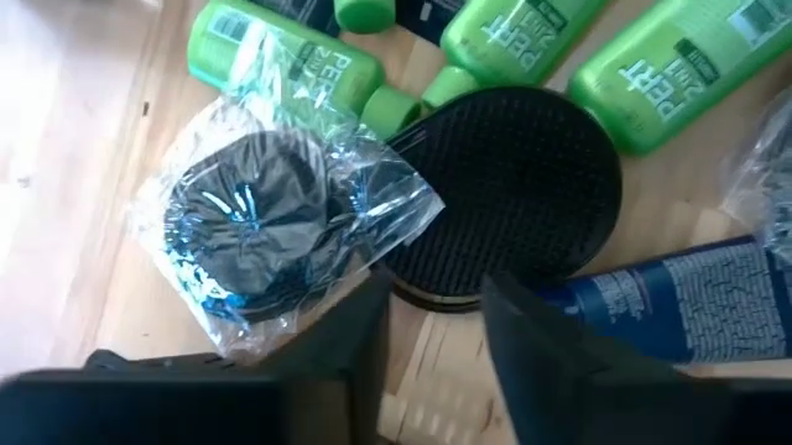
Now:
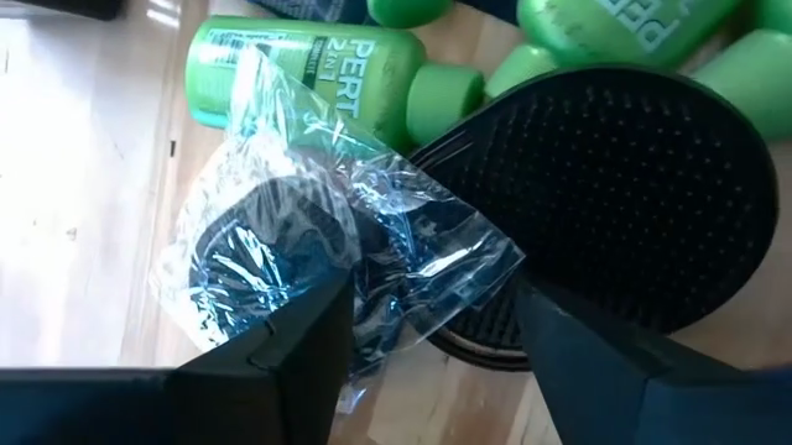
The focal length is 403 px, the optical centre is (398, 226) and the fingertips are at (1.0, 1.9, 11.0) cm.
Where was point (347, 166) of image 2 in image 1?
[322, 127]
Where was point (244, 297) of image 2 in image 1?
[218, 226]
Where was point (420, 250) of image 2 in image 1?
[370, 195]
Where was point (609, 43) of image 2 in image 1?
[505, 67]
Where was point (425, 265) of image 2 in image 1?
[373, 207]
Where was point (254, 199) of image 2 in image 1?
[242, 145]
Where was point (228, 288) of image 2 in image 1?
[204, 218]
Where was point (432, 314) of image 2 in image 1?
[373, 247]
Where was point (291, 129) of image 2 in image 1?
[283, 92]
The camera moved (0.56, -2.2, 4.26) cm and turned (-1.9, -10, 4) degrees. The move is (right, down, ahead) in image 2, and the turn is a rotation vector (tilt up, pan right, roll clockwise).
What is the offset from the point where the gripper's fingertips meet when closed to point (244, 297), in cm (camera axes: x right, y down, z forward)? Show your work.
Same point in image 1: (218, 226)
Lens distortion: small
Without the rotation = (218, 226) rotated by (1.9, 10, -4) degrees = (297, 222)
Parallax in y = 222 - 297 = -75 px
Pixels from centre = 222 - 226 = -4 px
Depth = (focal length * move down - pixels from centre * move ahead) / parallax = (403 * (-2.2) - (-4) * 4.26) / (-75) = (-886.6 - (-17.04)) / (-75) = -869.56 / (-75) = 11.6 cm
Right of the camera = (x - centre x) * depth / focal length = (244 - 398) * 11.6 / 403 = -4.4 cm
Down from the camera = (y - centre y) * depth / focal length = (297 - 226) * 11.6 / 403 = 2.0 cm
From the fingertips = (right, down, depth) - fingertips = (-4.4, 2.0, 11.6) - (1.0, 1.9, 11.0) = (-5.4, 0.1, 0.6) cm
Between the fingers? no
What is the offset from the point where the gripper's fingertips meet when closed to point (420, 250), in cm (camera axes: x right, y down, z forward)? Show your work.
Same point in image 1: (370, 195)
Lens distortion: small
Without the rotation = (370, 195) rotated by (1.9, 10, -4) degrees = (438, 181)
Parallax in y = 181 - 250 = -69 px
Pixels from centre = 181 - 226 = -45 px
Depth = (focal length * move down - pixels from centre * move ahead) / parallax = (403 * (-2.2) - (-45) * 4.26) / (-69) = (-886.6 - (-191.7)) / (-69) = -694.9 / (-69) = 10.1 cm
Right of the camera = (x - centre x) * depth / focal length = (420 - 398) * 10.1 / 403 = 0.6 cm
Down from the camera = (y - centre y) * depth / focal length = (250 - 226) * 10.1 / 403 = 0.6 cm
From the fingertips = (right, down, depth) - fingertips = (0.6, 0.6, 10.1) - (1.0, 1.9, 11.0) = (-0.4, -1.3, -0.9) cm
Between the fingers? maybe
